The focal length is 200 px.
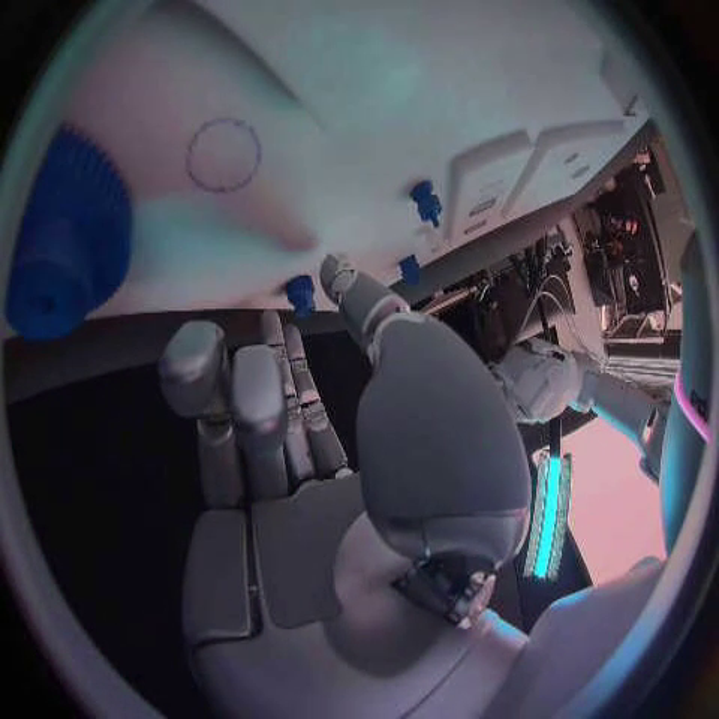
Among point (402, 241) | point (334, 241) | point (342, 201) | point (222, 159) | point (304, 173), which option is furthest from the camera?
point (402, 241)

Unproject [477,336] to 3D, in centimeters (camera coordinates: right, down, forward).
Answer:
(135.1, -20.5, 197.8)

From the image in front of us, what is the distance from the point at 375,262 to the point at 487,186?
4.29 inches

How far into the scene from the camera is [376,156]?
6.9cm

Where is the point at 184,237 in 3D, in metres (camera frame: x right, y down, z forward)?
(-0.067, -0.039, 0.058)

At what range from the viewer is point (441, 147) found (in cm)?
7.1

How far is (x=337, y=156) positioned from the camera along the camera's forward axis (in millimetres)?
63

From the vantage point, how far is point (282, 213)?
78 mm

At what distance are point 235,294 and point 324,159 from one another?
90 mm

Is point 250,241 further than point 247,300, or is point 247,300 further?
point 247,300

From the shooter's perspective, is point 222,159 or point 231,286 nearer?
point 222,159

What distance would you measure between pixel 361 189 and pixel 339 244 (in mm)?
44

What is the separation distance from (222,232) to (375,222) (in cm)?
8.9

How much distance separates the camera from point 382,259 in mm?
181

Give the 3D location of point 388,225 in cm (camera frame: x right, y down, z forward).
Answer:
(2.4, -7.4, 12.6)

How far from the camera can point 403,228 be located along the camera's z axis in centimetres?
13.7

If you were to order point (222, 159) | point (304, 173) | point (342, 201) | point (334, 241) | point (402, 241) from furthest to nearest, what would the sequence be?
point (402, 241) → point (334, 241) → point (342, 201) → point (304, 173) → point (222, 159)

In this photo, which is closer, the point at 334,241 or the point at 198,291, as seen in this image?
the point at 198,291

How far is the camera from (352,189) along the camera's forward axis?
8.3cm

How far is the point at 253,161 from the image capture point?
0.161 ft

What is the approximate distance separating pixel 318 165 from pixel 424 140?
0.048 metres

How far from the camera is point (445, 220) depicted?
0.144 m

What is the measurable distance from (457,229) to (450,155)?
9.5 cm
